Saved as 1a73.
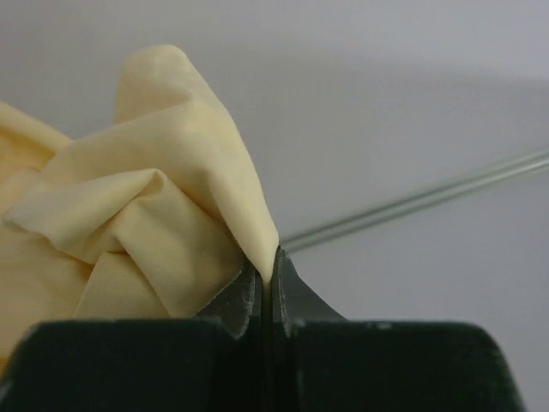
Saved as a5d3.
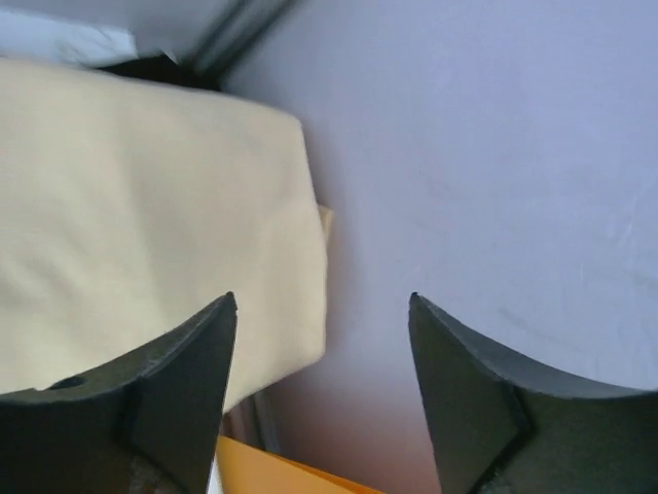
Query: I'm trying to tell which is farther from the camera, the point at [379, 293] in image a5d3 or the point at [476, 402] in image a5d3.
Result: the point at [379, 293] in image a5d3
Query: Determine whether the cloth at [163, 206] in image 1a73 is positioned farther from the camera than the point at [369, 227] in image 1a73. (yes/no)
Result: no
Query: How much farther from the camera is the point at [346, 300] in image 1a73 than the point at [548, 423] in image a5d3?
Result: 51.7 cm
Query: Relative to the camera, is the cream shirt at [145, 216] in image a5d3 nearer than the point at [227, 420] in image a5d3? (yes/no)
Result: yes
